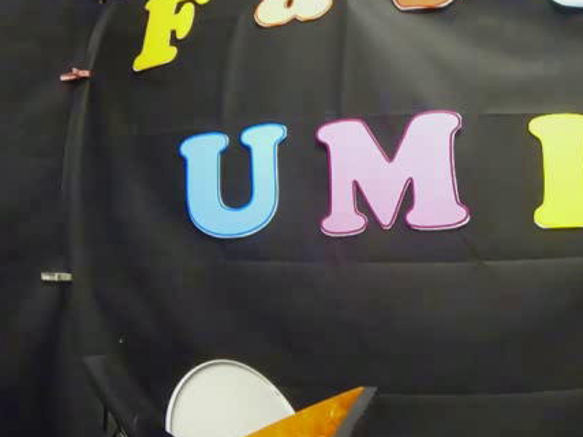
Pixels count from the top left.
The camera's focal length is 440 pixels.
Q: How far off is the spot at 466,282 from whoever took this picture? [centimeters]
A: 96.1
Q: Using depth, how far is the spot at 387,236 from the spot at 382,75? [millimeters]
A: 454
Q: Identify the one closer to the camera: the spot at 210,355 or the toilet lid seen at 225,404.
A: toilet lid seen at 225,404
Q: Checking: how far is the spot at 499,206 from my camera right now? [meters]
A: 0.921
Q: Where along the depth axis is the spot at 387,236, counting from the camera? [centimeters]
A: 103.3
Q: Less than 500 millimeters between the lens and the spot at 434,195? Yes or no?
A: No
